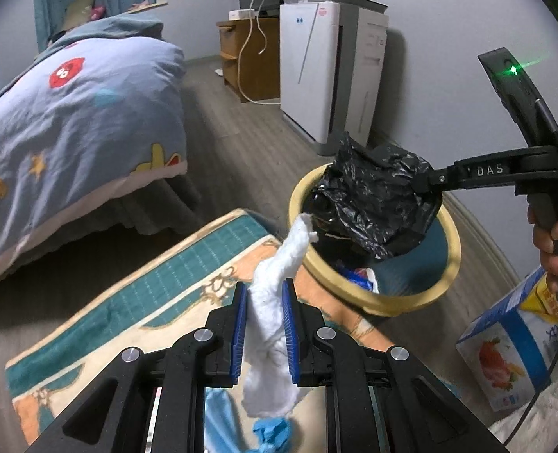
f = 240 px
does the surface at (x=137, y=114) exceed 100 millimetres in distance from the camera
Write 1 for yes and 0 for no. 1
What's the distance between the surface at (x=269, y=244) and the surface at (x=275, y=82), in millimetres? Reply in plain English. About 1197 millimetres apart.
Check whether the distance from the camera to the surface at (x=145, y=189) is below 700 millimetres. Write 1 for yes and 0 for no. 1
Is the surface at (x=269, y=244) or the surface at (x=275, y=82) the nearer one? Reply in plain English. The surface at (x=269, y=244) is nearer the lens.
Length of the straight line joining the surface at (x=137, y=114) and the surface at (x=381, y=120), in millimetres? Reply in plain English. About 894 millimetres apart.
